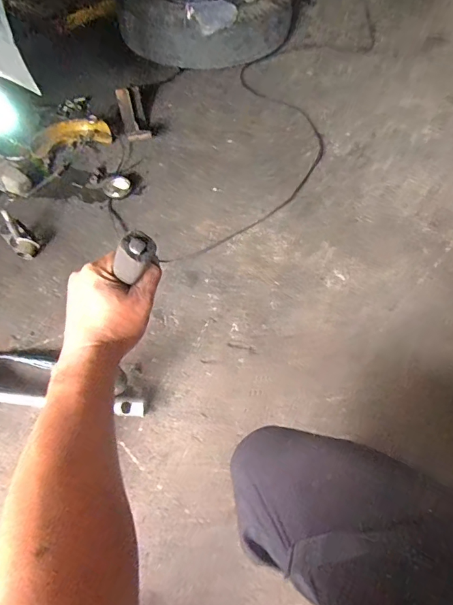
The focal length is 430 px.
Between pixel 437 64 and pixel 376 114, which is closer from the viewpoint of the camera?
pixel 376 114

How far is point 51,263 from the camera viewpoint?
1.159 metres

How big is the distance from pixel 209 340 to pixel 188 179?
0.619 m

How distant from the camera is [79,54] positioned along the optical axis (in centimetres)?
170.6

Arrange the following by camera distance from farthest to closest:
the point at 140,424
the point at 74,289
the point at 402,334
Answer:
1. the point at 402,334
2. the point at 140,424
3. the point at 74,289

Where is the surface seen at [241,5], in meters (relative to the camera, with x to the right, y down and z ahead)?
(0.055, -1.104, 1.604)

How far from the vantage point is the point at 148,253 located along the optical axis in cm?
39.7

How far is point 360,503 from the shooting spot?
478 mm

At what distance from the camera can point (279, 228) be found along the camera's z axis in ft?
3.993

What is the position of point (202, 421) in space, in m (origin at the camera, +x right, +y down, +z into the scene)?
(-0.049, 0.243, 0.881)

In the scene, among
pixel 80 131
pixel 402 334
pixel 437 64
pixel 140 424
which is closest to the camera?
pixel 140 424

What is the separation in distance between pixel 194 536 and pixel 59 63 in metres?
1.766

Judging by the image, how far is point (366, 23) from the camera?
194.3 centimetres

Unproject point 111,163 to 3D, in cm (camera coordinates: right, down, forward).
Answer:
(-36.9, -44.6, 138.8)

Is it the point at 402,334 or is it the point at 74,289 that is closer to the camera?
the point at 74,289

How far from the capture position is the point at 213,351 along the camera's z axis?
3.217ft

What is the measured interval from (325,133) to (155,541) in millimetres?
1319

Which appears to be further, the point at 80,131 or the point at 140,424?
the point at 80,131

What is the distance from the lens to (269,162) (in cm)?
141.6

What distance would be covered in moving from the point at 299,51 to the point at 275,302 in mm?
1323

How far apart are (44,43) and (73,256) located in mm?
1035

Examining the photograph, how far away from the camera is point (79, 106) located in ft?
5.272

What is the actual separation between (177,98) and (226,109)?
0.184m
